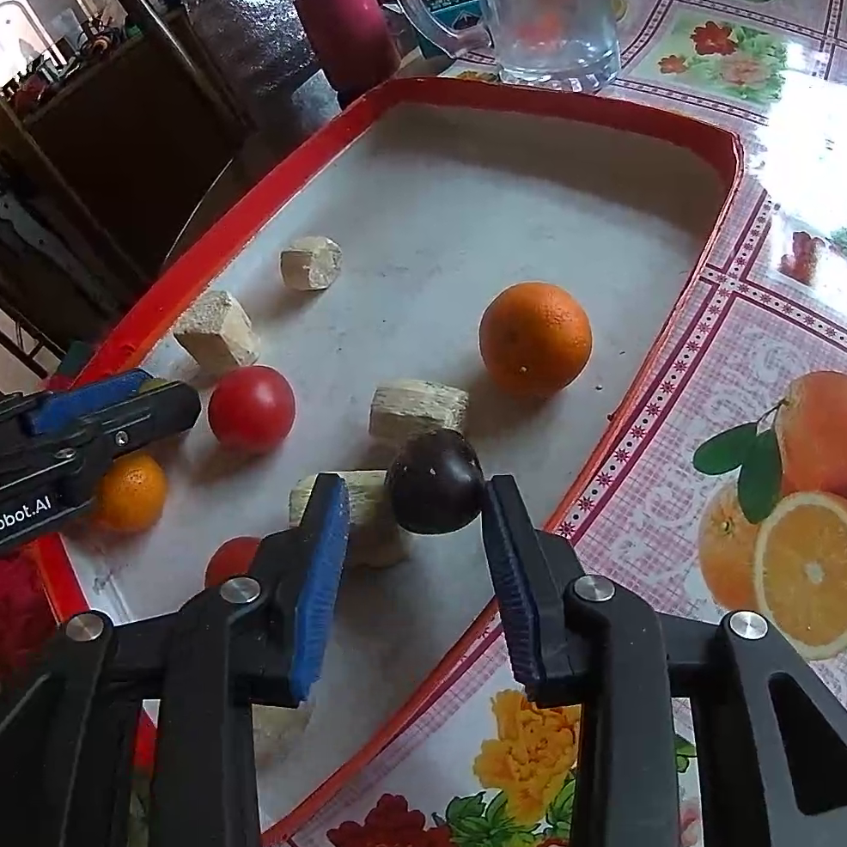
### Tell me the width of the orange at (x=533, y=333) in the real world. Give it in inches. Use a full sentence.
From the image, the width of the orange at (x=533, y=333) is estimated at 1.4 inches.

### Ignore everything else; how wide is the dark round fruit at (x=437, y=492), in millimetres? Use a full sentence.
In reality, the dark round fruit at (x=437, y=492) is 24 millimetres wide.

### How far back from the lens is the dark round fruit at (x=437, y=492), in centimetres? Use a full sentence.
The dark round fruit at (x=437, y=492) has a depth from the camera of 12.4 centimetres.

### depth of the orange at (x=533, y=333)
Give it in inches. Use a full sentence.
The range from the camera to the orange at (x=533, y=333) is 5.9 inches.

